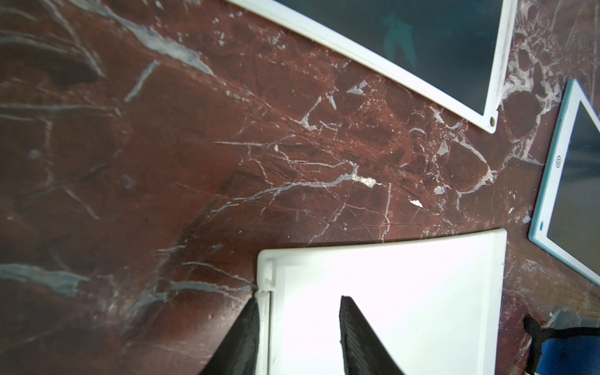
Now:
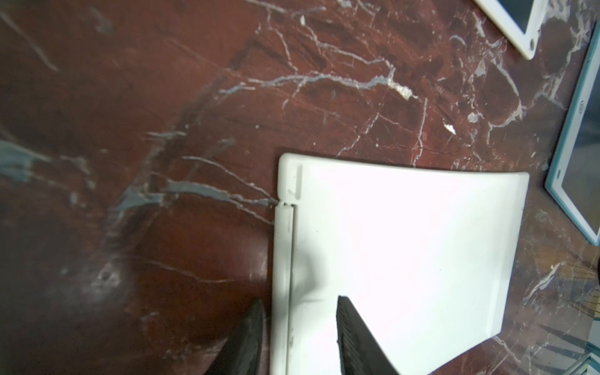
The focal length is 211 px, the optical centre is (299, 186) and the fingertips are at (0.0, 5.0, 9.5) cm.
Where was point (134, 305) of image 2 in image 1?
out of view
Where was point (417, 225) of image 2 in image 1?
[389, 291]
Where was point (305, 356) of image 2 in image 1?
out of view
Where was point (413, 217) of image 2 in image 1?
[385, 285]
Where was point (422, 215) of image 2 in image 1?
[394, 282]
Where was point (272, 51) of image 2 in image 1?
[252, 175]
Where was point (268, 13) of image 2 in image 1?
[249, 149]
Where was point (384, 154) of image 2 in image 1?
[352, 235]
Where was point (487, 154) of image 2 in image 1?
[458, 218]
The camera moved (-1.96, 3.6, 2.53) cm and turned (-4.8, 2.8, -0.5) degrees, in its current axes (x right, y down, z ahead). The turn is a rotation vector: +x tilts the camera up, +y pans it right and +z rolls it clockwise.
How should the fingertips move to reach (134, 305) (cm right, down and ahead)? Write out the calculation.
In image 1: out of view, so can't triangulate
Depth by eye: about 7.6 cm
Right of the camera: about -6.0 cm
Down from the camera: about 4.0 cm
From the fingertips = (right, down, depth) - fingertips = (-6.0, 4.0, 7.6) - (0.0, 5.0, 9.5) = (-6.0, -1.0, -1.9) cm
Between the fingers? no
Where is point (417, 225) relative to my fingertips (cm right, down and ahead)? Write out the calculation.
In image 1: (389, 291)
Lens distortion: small
With the camera's turn undone = (389, 291) rotated by (4.8, -2.8, 0.5) degrees = (373, 269)
Shift in x = 373 - 417 = -44 px
Pixels from centre = 373 - 299 = 74 px
Depth = (focal length * move right - pixels from centre * move ahead) / shift = (211 * (-1.96) - 74 * 2.53) / (-44) = (-413.56 - 187.22) / (-44) = -600.78 / (-44) = 13.7 cm
Right of the camera: about 7.7 cm
Down from the camera: about 2.3 cm
From the fingertips = (right, down, depth) - fingertips = (7.7, 2.3, 13.7) - (0.0, 5.0, 9.5) = (7.7, -2.7, 4.2) cm
Between the fingers? no
